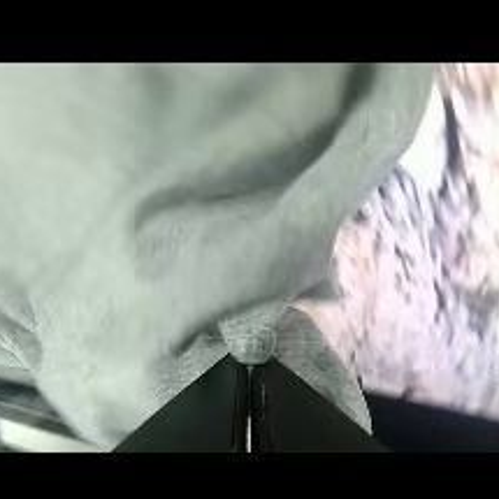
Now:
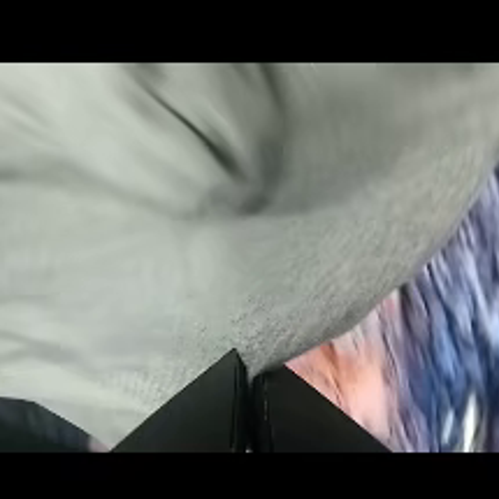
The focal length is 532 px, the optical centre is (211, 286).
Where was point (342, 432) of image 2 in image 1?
on the gripper
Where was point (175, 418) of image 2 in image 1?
on the gripper
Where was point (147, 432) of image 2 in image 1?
on the gripper
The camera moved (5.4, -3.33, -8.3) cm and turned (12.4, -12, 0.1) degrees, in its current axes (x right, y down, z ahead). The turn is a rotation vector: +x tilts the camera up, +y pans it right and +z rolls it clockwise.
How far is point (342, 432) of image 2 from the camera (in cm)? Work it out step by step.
Match in image 1: it moves with the camera, so can't triangulate
Depth by eye ≈ 10.7 cm
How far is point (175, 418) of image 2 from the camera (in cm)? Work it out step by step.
Match in image 1: it moves with the camera, so can't triangulate
Depth by eye ≈ 11.2 cm
